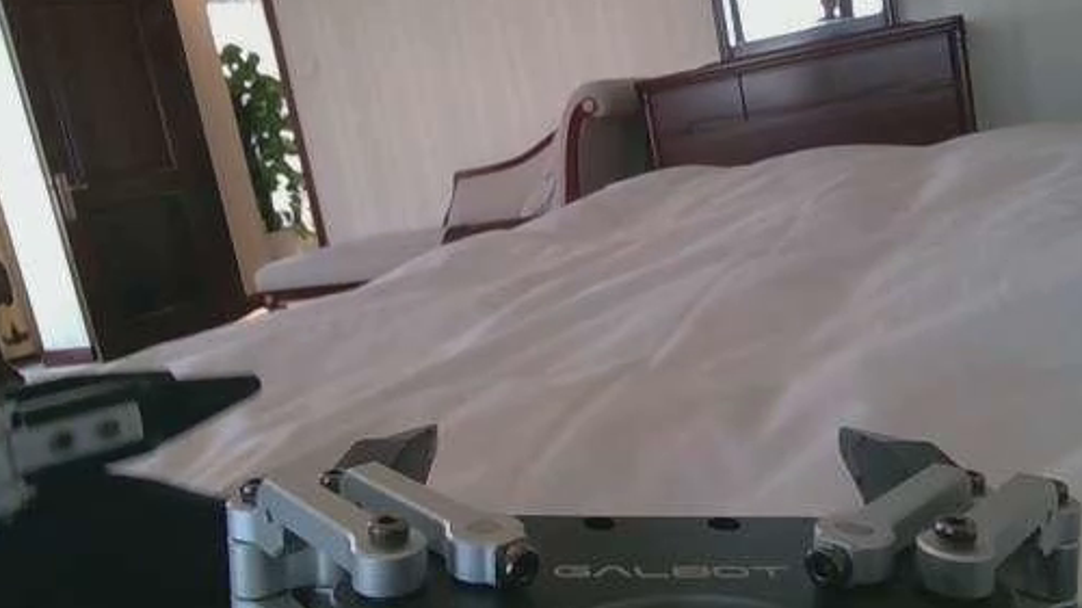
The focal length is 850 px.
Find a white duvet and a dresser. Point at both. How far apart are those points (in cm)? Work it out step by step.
White duvet: pixel (1070, 301), depth ≈ 44.2 cm
Dresser: pixel (892, 85), depth ≈ 284.0 cm
Difference across the image ≈ 93.2 cm
Depth difference = 284.0 − 44.2 = 239.8 cm
Total distance = √(difference across the image² + depth difference²) = √(93.2² + 239.8²) = 257.3 cm
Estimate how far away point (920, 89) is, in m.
2.806
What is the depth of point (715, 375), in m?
0.427
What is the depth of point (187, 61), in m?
4.785
